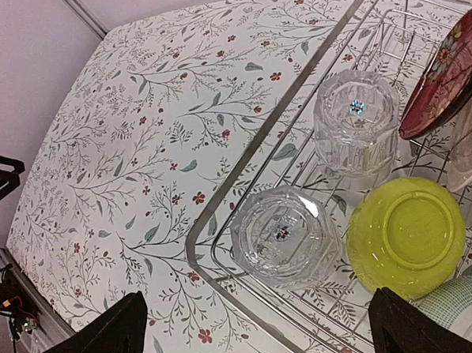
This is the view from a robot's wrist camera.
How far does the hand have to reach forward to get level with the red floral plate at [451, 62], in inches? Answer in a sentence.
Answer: The axial distance from the jaws to the red floral plate at [451, 62] is 5.5 inches.
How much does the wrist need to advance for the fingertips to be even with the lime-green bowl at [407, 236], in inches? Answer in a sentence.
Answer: The forward offset of the lime-green bowl at [407, 236] from the gripper's fingertips along the tool axis is 2.9 inches.
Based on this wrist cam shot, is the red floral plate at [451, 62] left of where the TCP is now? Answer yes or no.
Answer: No
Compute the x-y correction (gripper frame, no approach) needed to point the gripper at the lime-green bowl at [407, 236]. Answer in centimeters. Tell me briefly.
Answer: Shift 11.2 centimeters to the right and 3.0 centimeters down.
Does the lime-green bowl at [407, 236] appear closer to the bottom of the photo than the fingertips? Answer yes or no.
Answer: No.
